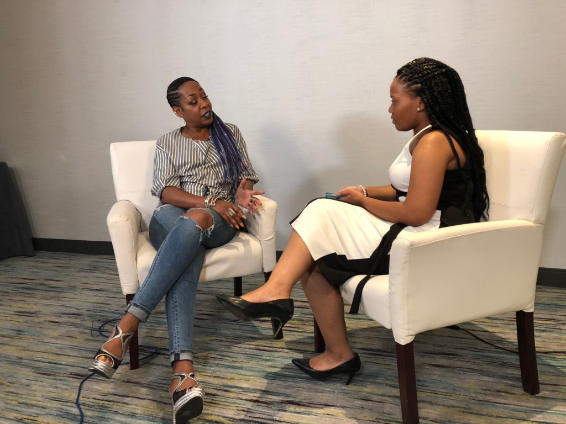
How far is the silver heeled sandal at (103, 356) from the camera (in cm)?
163.0
